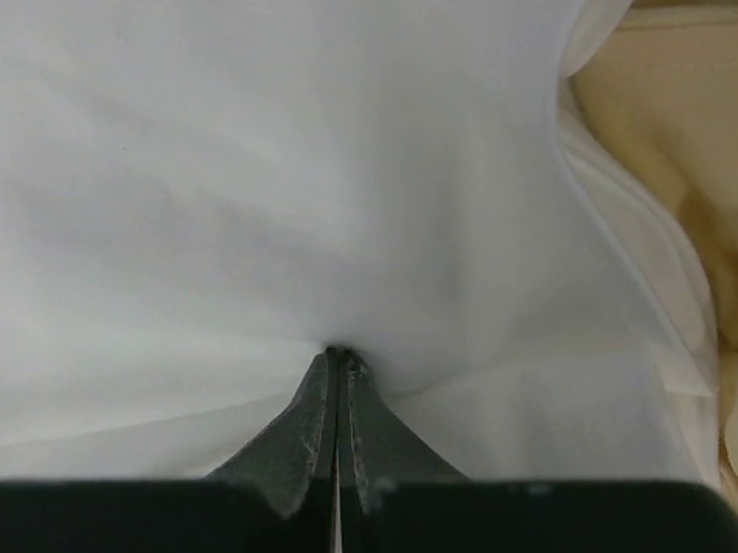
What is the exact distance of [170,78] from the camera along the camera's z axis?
0.142 meters

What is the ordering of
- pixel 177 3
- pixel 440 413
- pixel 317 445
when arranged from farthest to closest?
pixel 440 413, pixel 177 3, pixel 317 445

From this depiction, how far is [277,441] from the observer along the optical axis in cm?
9.2

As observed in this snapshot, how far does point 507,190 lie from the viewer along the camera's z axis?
139 millimetres

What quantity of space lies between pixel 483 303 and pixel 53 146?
112 millimetres

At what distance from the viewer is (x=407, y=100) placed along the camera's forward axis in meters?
0.138

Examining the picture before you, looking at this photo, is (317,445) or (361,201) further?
(361,201)

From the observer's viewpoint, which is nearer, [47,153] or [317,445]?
[317,445]

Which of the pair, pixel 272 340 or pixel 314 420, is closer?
pixel 314 420

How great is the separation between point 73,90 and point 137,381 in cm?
7.5

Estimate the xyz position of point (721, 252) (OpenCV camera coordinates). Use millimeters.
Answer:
(73, -5, 127)

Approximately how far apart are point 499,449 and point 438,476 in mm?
82

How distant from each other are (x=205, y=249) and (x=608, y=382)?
0.344ft

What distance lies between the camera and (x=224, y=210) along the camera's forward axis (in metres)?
0.147

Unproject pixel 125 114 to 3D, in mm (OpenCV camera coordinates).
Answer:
(-59, -39, 144)

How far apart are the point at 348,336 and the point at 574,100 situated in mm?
76

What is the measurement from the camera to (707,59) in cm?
11.0

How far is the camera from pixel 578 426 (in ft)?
0.501

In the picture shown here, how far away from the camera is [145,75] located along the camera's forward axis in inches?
5.58

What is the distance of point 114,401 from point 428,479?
0.114 metres

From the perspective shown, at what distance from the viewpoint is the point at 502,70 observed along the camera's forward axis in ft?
0.426

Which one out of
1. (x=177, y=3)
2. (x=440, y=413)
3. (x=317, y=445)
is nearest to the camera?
(x=317, y=445)

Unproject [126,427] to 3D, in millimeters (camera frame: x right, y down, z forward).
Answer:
(-67, 42, 164)
